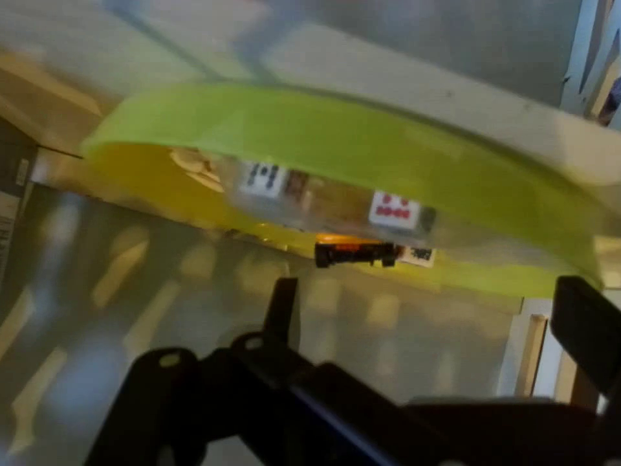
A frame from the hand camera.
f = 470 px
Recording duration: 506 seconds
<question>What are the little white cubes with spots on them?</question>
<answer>They look like dice.</answer>
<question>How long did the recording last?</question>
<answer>506 seconds</answer>
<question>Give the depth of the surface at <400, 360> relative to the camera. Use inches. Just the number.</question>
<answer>13.5</answer>
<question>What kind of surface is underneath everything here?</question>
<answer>A flat greyish surface with patches of light</answer>
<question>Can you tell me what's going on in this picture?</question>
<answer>A tilted, slightly blurry view from a gripper camera shows a yellow-green round dish holding dice and other small items, with dark gripper parts in the foreground.</answer>
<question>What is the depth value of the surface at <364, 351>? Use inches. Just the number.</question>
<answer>13.4</answer>
